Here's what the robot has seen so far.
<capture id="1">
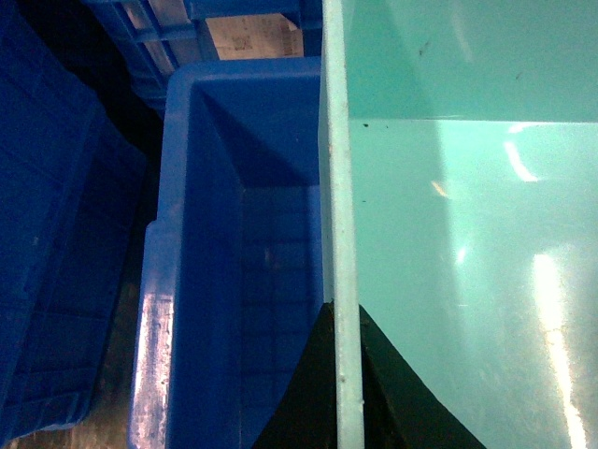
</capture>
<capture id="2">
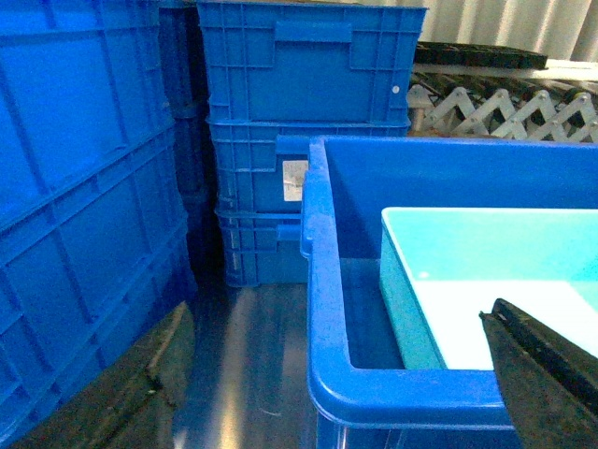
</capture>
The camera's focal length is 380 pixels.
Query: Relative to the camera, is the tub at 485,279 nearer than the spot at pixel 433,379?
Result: Nope.
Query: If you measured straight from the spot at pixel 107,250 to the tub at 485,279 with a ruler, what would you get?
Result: 46.2 centimetres.
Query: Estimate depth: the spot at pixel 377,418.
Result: 14.7 centimetres.
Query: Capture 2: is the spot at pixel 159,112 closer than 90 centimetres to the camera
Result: Yep.
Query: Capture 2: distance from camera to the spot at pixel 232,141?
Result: 57.1 centimetres.
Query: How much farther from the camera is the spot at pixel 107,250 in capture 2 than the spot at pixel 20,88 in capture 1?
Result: 8.8 centimetres.
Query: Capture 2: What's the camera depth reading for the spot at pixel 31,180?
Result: 31.6 centimetres.
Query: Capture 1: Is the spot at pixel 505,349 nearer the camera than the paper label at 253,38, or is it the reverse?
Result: The spot at pixel 505,349.
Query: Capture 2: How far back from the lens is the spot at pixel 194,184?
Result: 65.3 centimetres.
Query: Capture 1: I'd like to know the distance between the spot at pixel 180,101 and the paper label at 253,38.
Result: 9.5 centimetres.
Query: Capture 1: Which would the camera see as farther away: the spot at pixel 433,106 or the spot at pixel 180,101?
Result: The spot at pixel 180,101.
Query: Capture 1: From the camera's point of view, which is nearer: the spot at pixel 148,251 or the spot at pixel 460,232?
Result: The spot at pixel 460,232.
